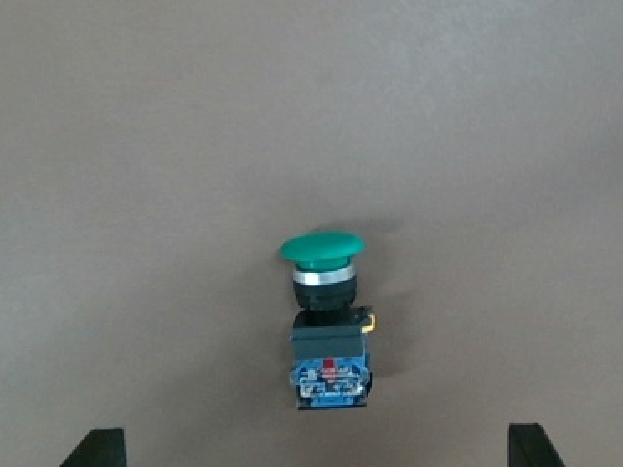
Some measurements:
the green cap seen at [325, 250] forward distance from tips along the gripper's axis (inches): 5.1
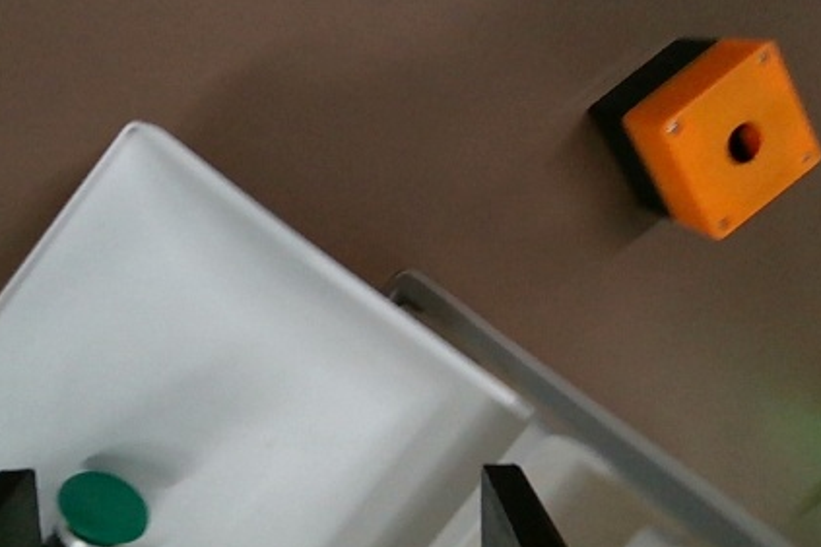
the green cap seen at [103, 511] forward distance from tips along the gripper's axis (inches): 5.0
